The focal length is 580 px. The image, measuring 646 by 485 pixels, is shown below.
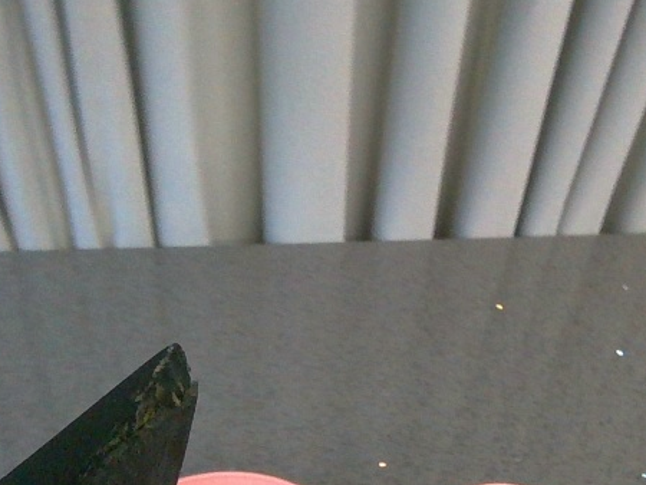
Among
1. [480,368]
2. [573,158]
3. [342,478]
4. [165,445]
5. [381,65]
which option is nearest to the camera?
[165,445]

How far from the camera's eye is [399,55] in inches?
22.20

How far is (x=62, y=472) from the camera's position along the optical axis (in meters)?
0.072

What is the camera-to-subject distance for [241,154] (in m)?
0.630

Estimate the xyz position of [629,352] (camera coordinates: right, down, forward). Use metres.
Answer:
(0.305, 0.109, 0.547)

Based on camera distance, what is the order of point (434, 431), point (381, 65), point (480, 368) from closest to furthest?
point (434, 431), point (480, 368), point (381, 65)

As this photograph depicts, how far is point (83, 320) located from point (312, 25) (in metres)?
0.341

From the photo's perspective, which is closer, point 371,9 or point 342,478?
point 342,478

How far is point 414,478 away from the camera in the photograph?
412 mm

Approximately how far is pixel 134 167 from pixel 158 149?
3.0 centimetres

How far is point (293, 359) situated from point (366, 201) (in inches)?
9.45

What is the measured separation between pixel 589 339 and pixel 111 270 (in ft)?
1.619

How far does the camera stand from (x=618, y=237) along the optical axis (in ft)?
2.423

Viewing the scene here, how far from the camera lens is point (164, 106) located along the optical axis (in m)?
0.552

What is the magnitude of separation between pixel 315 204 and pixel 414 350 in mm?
202

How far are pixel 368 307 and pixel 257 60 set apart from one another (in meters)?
0.269

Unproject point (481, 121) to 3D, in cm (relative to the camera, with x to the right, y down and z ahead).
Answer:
(17.5, -13.4, 61.8)

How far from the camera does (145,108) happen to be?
55.5 centimetres

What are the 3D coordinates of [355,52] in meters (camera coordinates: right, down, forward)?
(0.032, -0.188, 0.563)

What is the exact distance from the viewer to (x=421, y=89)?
0.569 m

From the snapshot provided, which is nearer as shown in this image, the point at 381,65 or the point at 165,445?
the point at 165,445

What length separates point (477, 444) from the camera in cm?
44.2
